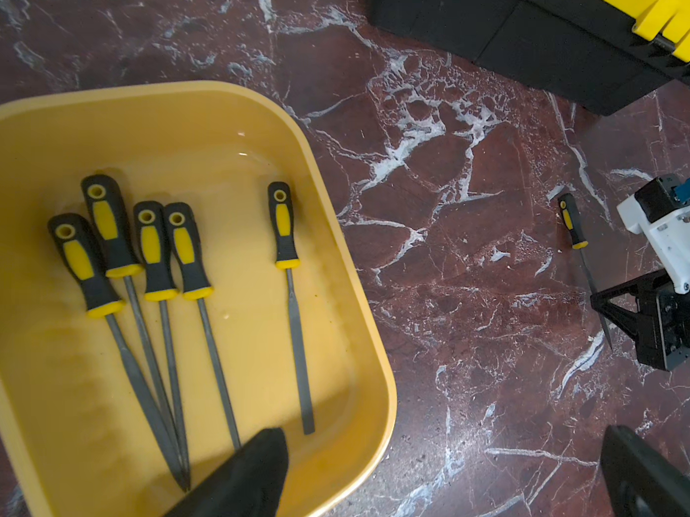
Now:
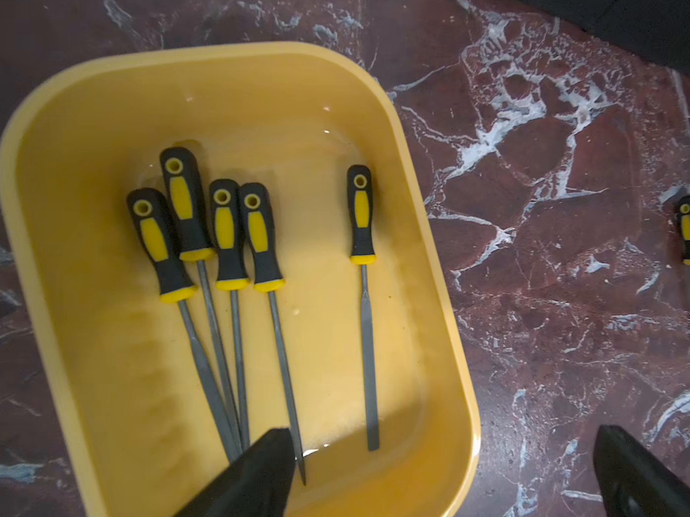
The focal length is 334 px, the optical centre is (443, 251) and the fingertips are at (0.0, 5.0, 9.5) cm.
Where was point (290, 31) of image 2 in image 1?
[206, 68]
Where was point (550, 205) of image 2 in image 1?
[455, 207]
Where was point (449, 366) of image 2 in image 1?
[370, 352]
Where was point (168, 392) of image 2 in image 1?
[100, 401]
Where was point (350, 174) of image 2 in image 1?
[271, 189]
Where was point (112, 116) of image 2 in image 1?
[32, 149]
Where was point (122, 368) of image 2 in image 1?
[53, 377]
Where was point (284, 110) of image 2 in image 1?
[203, 137]
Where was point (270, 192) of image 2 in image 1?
[194, 210]
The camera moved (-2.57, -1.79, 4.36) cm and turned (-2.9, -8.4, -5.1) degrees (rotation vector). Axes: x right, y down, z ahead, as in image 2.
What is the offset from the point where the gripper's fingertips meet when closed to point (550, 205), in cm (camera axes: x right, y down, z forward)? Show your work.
Match in image 1: (455, 207)
Lens distortion: small
With the camera's turn undone = (455, 207) rotated by (2.9, 8.4, 5.1) degrees = (510, 192)
Parallax in x = 510 − 550 = -40 px
Pixels from centre = 510 − 443 = 67 px
Depth = (focal length × move right − pixels from centre × move ahead) ÷ parallax = (334 × (-2.57) − 67 × 4.36) ÷ (-40) = (-858.38 − 292.12) ÷ (-40) = -1150.5 ÷ (-40) = 28.8 cm
Right of the camera ≈ 9.2 cm
Down from the camera ≈ -3.7 cm
Offset = (right, down, depth) − fingertips = (9.2, -3.7, 28.8) − (0.0, 5.0, 9.5) = (9.2, -8.7, 19.3) cm
Between the fingers? no
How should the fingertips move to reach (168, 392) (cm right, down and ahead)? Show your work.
Match in image 1: (100, 401)
Lens distortion: small
With the camera's turn undone = (100, 401) rotated by (2.9, 8.4, 5.1) degrees = (184, 340)
Parallax in y = 340 − 392 = -52 px
Pixels from centre = 340 − 251 = 89 px
Depth = (focal length × move down − pixels from centre × move ahead) ÷ parallax = (334 × (-1.79) − 89 × 4.36) ÷ (-52) = (-597.86 − 388.04) ÷ (-52) = -985.9 ÷ (-52) = 19.0 cm
Right of the camera ≈ -15.7 cm
Down from the camera ≈ 7.5 cm
Offset = (right, down, depth) − fingertips = (-15.7, 7.5, 19.0) − (0.0, 5.0, 9.5) = (-15.7, 2.5, 9.5) cm
Between the fingers? no
